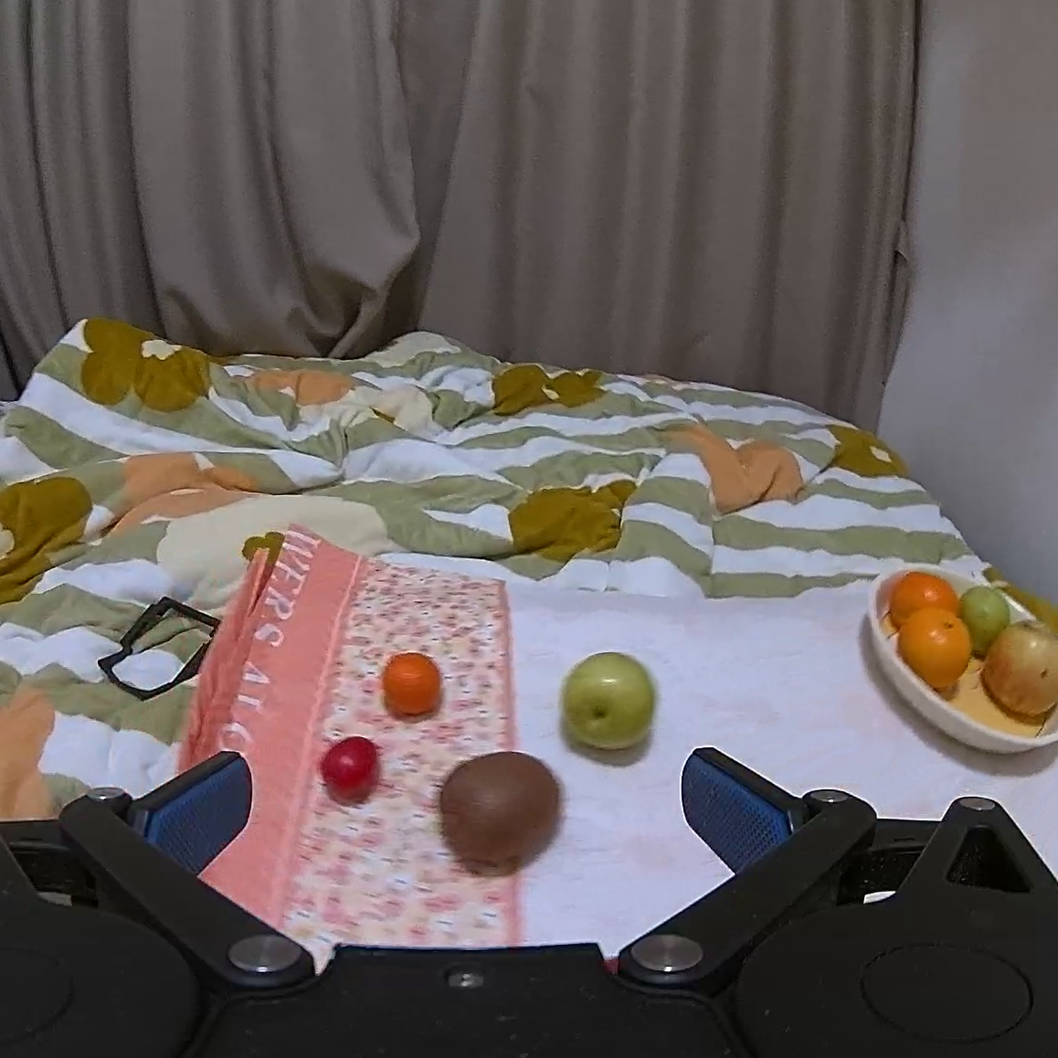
**Question:** In terms of the image's left and right, which way does the orange near (935,643) go to reach the green apple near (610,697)?
**Answer:** left

**Question:** Relative to the white plate near (925,701), is the green apple on the left or the right in the image?
**Answer:** left

**Question:** For grasp planning: is the width of the green apple less than 0.02 m? Write 1 for yes and 0 for no.
**Answer:** 0

